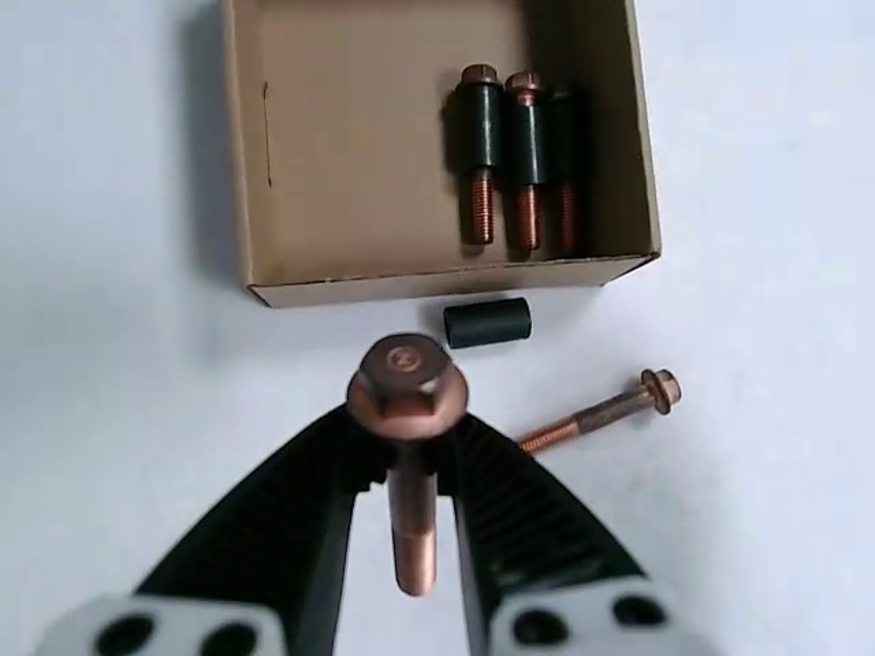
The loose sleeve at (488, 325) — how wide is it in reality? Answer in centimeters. Close to 1.8 centimeters.
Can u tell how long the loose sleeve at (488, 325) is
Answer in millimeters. My estimate is 39 millimeters.
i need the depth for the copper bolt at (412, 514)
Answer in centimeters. Somewhere near 13.3 centimeters.
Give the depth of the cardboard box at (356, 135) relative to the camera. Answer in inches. Somewhere near 11.6 inches.
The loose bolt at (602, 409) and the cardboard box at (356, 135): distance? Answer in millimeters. I'd say 172 millimeters.
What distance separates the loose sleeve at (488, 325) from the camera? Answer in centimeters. Around 26.9 centimeters.
